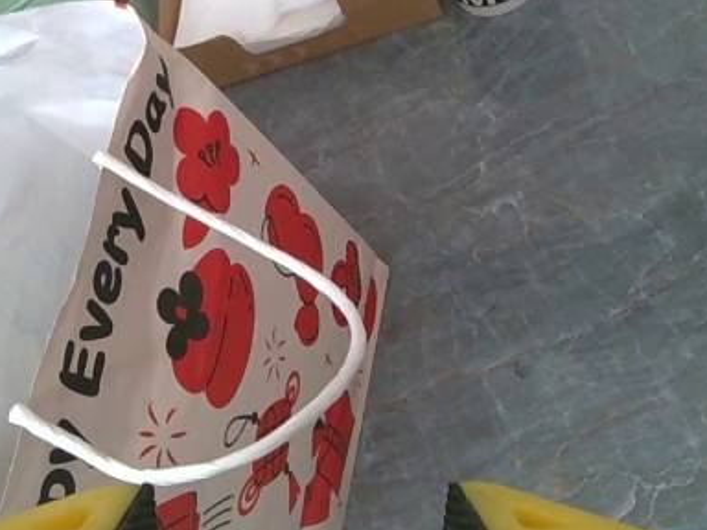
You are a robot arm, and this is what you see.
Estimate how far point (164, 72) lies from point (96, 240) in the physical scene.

roughly 6.6 cm

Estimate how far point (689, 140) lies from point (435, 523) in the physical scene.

roughly 25.2 cm

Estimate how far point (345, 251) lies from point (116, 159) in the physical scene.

roughly 19.3 cm

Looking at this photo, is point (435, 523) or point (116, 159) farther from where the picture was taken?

point (435, 523)

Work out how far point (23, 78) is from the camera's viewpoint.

roughly 28.8 cm

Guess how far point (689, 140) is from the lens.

roughly 41.1 cm

